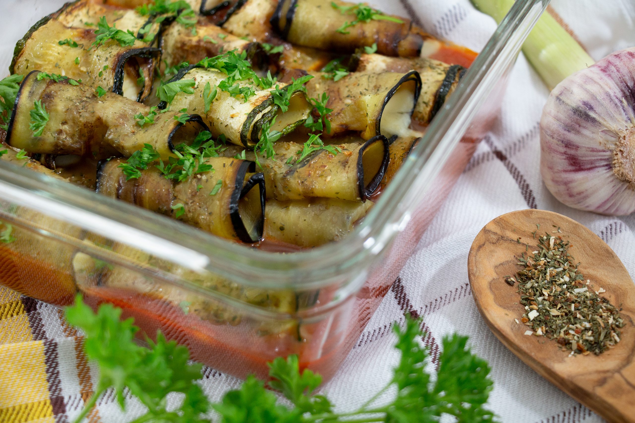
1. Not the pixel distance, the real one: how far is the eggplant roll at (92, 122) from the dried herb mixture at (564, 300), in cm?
17.1cm.
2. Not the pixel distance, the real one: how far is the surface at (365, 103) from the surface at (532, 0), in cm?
7.1cm.
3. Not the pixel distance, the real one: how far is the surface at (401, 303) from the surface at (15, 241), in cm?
13.0cm.
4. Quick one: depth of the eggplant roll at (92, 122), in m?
0.276m.
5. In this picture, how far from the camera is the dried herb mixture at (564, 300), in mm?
265mm.
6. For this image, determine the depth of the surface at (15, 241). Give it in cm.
25.5cm.
